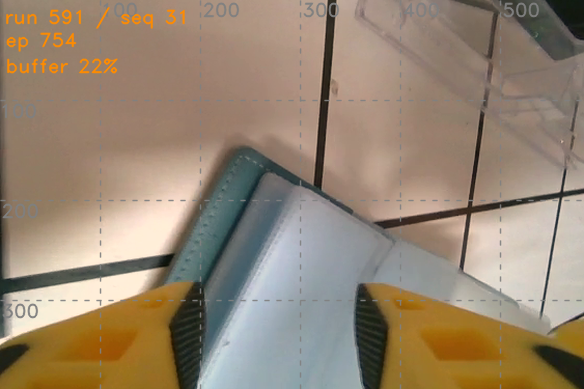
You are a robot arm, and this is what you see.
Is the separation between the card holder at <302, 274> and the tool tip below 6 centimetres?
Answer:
yep
